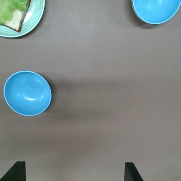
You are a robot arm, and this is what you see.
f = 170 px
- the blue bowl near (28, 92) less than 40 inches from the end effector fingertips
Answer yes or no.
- Yes
